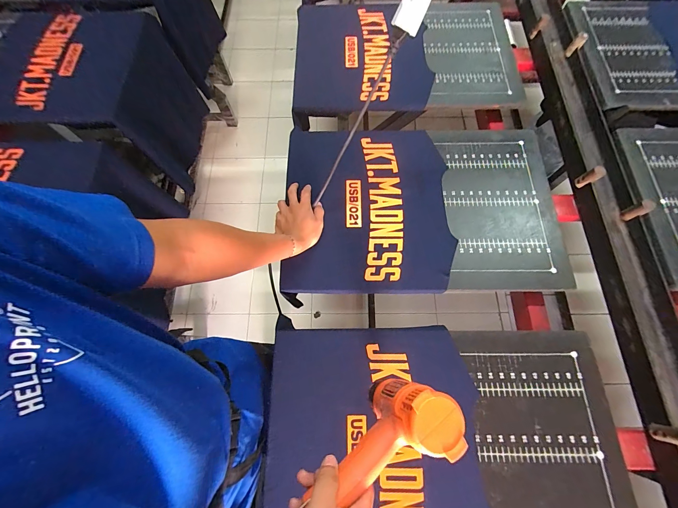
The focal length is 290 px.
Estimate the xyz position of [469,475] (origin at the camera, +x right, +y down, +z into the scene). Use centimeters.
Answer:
(21.8, 37.0, 47.7)

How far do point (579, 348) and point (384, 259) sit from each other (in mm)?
401

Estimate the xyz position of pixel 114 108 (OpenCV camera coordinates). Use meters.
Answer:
(-0.675, -0.438, 0.859)

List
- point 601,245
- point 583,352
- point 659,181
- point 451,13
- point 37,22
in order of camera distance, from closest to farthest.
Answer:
1. point 583,352
2. point 601,245
3. point 659,181
4. point 451,13
5. point 37,22

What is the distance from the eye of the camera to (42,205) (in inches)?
9.12

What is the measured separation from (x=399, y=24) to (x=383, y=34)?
50.4cm

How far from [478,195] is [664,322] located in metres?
0.42

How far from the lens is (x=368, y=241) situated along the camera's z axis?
2.018 ft

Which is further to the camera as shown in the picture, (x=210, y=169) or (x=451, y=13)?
(x=210, y=169)

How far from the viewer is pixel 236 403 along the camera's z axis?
43.9cm

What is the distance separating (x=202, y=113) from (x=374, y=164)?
0.92 metres

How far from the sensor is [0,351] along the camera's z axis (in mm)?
171

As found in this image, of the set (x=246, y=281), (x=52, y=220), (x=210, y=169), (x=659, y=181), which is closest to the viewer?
(x=52, y=220)

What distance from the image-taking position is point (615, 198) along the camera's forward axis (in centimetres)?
64.4

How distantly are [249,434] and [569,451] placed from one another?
537 mm

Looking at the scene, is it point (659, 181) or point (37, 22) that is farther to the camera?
point (37, 22)

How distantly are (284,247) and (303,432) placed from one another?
33.8 cm

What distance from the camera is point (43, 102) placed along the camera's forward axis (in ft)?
2.60

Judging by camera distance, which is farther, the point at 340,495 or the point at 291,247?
the point at 291,247

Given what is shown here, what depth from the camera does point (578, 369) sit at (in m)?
0.53

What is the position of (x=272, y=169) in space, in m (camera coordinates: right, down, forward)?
(-0.419, -0.532, 1.804)

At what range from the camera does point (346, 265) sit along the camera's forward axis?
602 mm

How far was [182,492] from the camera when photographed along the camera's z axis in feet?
0.92
